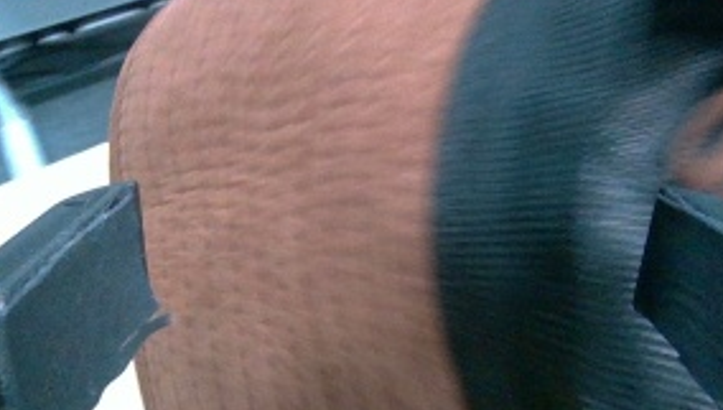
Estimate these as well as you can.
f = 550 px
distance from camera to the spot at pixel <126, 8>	197.2 centimeters
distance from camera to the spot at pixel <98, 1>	151.6 centimeters
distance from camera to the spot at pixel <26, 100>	163.6 centimeters
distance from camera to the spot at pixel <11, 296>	6.2 centimeters
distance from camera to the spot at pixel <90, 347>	8.0 centimeters
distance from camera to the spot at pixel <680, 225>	8.6 centimeters
